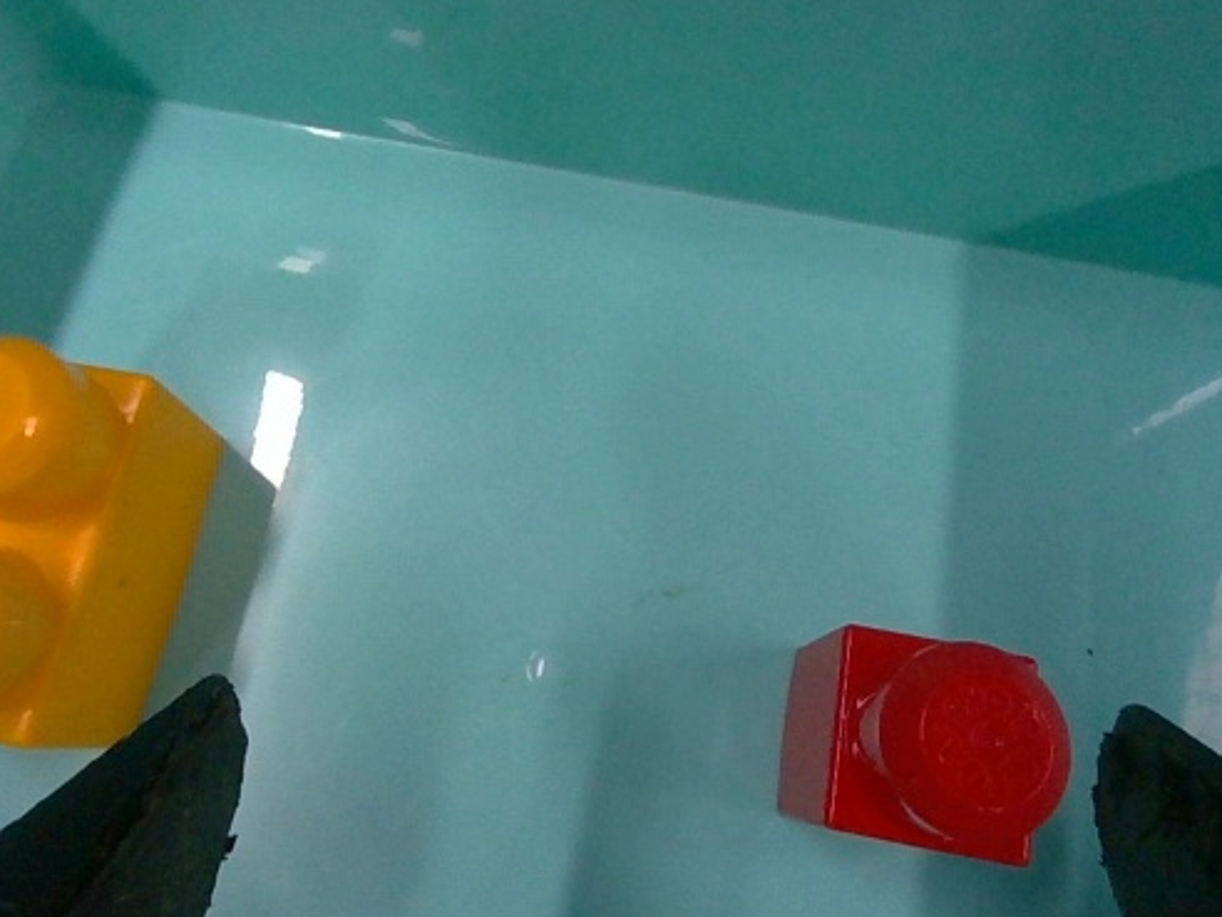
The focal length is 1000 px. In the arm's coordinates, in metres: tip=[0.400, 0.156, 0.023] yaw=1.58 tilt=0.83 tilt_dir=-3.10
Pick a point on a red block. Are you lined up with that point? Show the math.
Red block: at (927, 746)
Going straight down, the gripper lands at: (642, 679)
Offset right in the image ≈ 0.037 m
Offset up in the image ≈ -0.010 m
Image right, in the arm's axes = (cos(yaw), sin(yaw)) = (cos(1.58), sin(1.58)) = (-0.009, 1.000)
Image up, in the arm's axes = (-sin(yaw), cos(yaw)) = (-1.000, -0.009)
Move = offset right * image right + offset up * image up = 0.037 * (-0.009, 1.000) + (-0.010) * (-1.000, -0.009) = (0.010, 0.037) m
Target = tip + move = (0.400, 0.156) + (0.010, 0.037) = (0.410, 0.193) m
Distance to move = sqrt(0.010^2 + 0.037^2) = 0.038 m
Lined up (within 0.02 m)? 0.038 >= 0.02, so no
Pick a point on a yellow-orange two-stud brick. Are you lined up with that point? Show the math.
Yellow-orange two-stud brick: at (16, 542)
Going straight down, the gripper lands at: (642, 679)
Offset right in the image ≈ -0.098 m
Offset up in the image ≈ 0.017 m
Image right, in the arm's axes = (cos(yaw), sin(yaw)) = (cos(1.58), sin(1.58)) = (-0.009, 1.000)
Image up, in the arm's axes = (-sin(yaw), cos(yaw)) = (-1.000, -0.009)
Move = offset right * image right + offset up * image up = -0.098 * (-0.009, 1.000) + 0.017 * (-1.000, -0.009) = (-0.016, -0.098) m
Target = tip + move = (0.400, 0.156) + (-0.016, -0.098) = (0.384, 0.058) m
Distance to move = sqrt((-0.016)^2 + (-0.098)^2) = 0.099 m
Lined up (within 0.02 m)? 0.099 >= 0.02, so no
